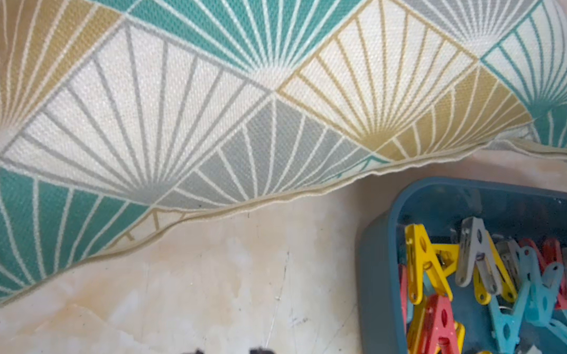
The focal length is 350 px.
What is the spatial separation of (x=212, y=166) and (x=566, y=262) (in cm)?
34.5

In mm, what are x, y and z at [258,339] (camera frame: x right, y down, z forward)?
(-20, 109, 258)

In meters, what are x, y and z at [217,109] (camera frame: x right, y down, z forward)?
(-0.031, -0.029, 0.160)

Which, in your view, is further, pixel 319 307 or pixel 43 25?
pixel 319 307

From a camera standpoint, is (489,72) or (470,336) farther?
(470,336)

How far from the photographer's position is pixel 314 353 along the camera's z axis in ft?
0.881

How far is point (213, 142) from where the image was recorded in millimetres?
163

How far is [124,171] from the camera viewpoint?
0.149m

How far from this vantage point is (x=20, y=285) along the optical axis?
0.147m

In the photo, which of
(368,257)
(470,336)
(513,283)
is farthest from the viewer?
(513,283)

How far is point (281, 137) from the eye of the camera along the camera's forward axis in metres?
0.179

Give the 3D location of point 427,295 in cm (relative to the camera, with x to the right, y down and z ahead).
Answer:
(10.6, 8.4, 29.6)

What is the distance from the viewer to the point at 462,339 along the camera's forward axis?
0.972 ft

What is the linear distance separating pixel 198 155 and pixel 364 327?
0.614ft

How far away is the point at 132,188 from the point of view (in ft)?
0.504

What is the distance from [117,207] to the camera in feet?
0.506

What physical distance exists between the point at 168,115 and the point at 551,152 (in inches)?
11.18

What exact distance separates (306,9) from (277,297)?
0.621ft

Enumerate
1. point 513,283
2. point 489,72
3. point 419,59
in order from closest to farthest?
point 419,59, point 489,72, point 513,283

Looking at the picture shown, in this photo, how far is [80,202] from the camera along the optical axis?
145mm

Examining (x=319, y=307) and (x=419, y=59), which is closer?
(x=419, y=59)

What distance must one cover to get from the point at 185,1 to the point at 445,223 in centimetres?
27.6

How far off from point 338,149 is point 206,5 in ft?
0.314
